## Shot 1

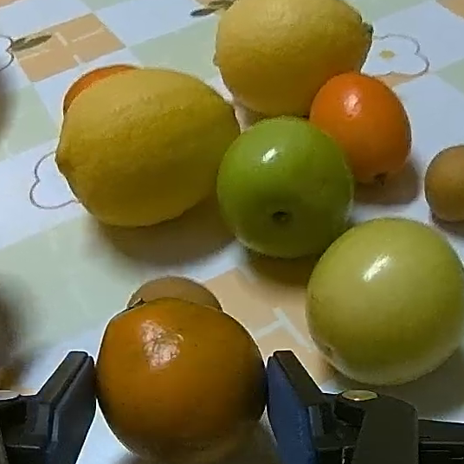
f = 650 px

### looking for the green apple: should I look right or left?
Right

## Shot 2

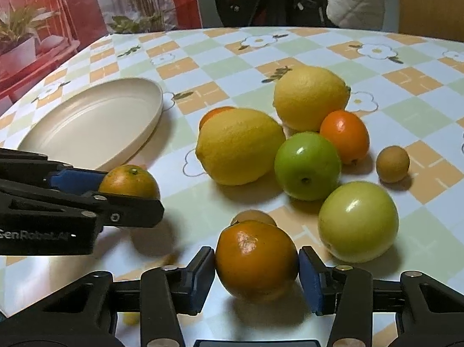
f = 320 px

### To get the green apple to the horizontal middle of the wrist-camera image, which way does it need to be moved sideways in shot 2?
Left

